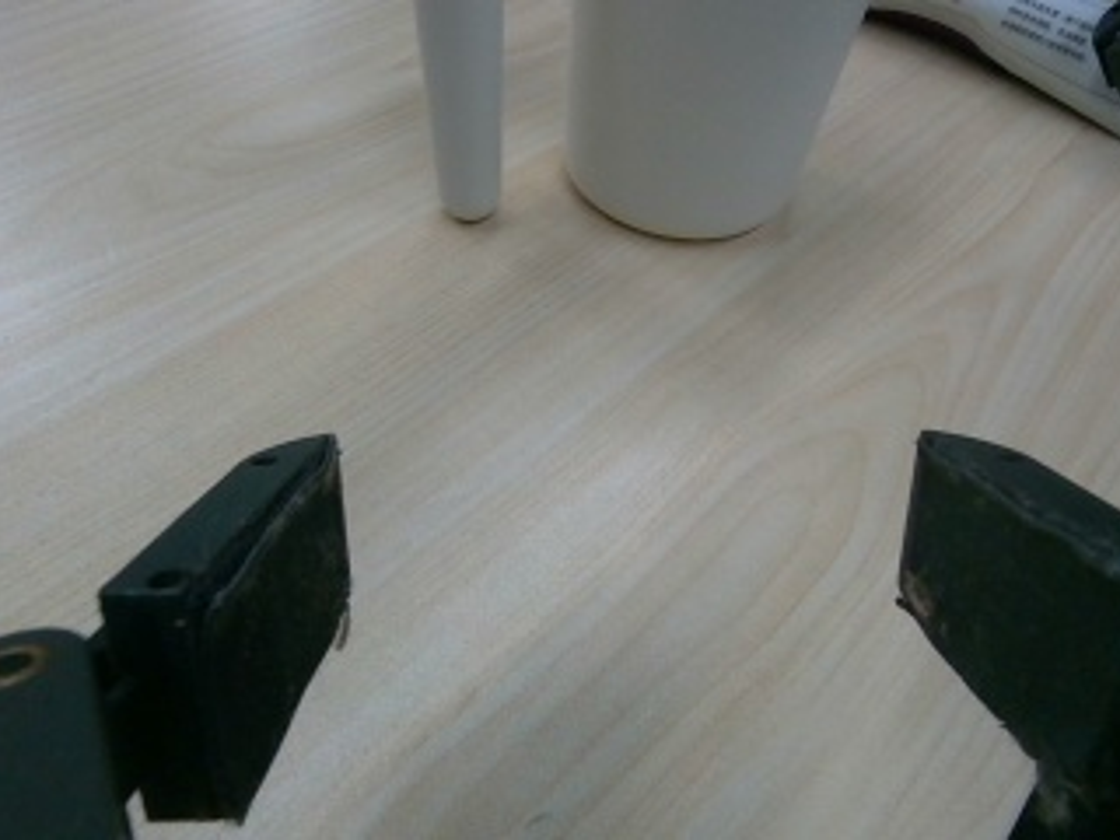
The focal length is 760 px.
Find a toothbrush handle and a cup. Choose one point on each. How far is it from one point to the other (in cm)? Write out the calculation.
Toothbrush handle: at (460, 106), depth ≈ 18.4 cm
Cup: at (701, 106), depth ≈ 18.4 cm
Gap in the image plane ≈ 5.9 cm
Depth gap = 18.4 - 18.4 = 0.0 cm
Distance = sqrt(gap in the image plane^2 + depth gap^2) = sqrt(5.9^2 + 0.0^2) = 5.9 cm
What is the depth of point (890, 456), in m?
0.176
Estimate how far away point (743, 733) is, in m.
0.135
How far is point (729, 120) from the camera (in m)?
0.186
